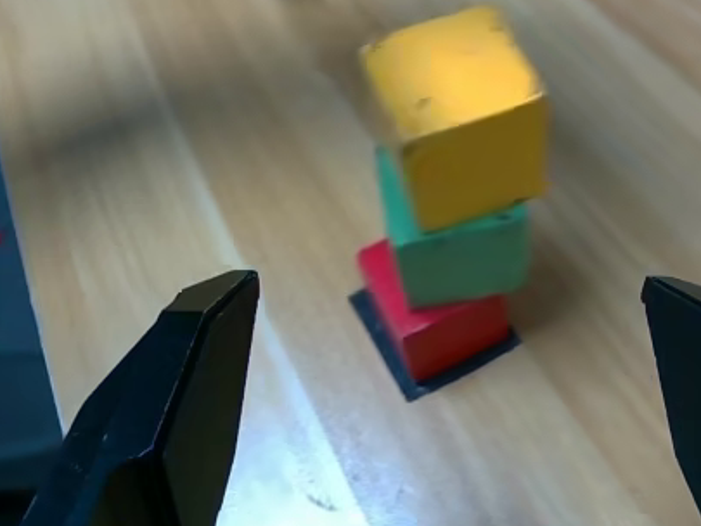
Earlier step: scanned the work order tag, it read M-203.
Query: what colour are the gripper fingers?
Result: The gripper fingers are black.
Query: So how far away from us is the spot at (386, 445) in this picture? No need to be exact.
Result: The spot at (386, 445) sits about 0.24m away.
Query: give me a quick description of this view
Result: A yellow block sits on a green one and a red one, over a dark square on a wood-grain surface, with open black gripper fingers on either side.
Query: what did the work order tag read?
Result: The work order tag read M-203.
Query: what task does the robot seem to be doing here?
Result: It looks like a block stacking task, with three blocks piled up between the open fingers.
